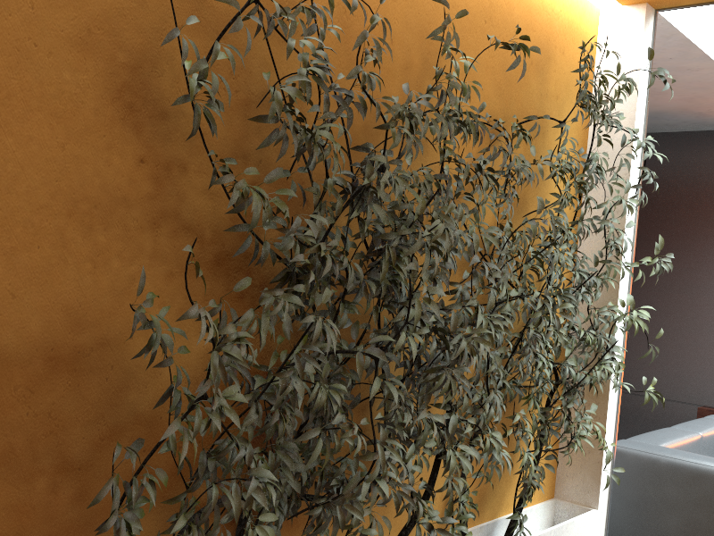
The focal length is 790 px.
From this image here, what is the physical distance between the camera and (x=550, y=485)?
4.11m

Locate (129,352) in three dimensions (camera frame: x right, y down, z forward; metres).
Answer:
(-0.62, 0.23, 2.17)

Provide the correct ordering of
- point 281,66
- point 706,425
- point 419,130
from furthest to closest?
point 706,425 → point 419,130 → point 281,66

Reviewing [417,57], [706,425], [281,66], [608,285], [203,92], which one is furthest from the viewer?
[706,425]

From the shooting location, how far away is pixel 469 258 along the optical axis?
10.1 ft

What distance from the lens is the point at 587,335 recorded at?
11.9 feet

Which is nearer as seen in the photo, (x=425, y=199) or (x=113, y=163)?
(x=113, y=163)

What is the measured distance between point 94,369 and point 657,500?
3314 millimetres

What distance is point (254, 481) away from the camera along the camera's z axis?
6.22 feet

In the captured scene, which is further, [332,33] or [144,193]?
[332,33]

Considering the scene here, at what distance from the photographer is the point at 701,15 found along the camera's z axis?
4611 millimetres

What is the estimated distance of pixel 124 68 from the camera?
2.11m

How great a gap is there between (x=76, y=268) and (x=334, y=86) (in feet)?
3.14

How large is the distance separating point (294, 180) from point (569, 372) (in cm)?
169

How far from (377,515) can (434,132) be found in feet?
4.80

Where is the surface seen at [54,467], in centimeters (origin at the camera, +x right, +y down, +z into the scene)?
(-77, 51, 203)

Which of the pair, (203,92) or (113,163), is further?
(203,92)

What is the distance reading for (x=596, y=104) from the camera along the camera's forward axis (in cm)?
328

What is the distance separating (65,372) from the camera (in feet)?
6.68

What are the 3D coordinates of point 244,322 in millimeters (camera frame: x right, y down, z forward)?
(-264, 130, 1881)

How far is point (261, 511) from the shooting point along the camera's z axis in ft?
7.85

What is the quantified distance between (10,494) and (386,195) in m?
1.31

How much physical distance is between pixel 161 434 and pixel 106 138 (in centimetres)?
83
